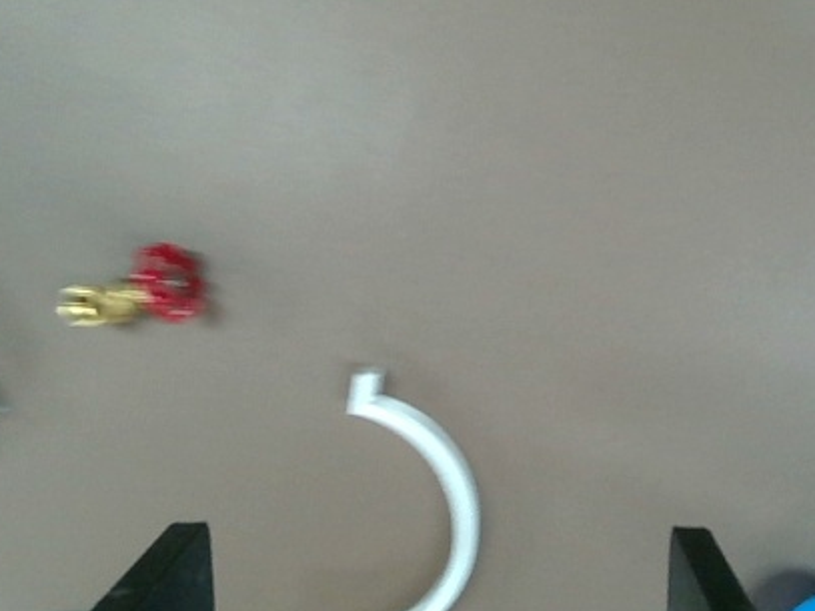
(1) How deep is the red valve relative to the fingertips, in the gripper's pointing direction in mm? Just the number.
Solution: 305
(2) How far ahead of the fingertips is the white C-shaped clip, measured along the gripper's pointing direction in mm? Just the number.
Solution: 311
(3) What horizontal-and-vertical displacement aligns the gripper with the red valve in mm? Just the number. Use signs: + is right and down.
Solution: [-197, -28]
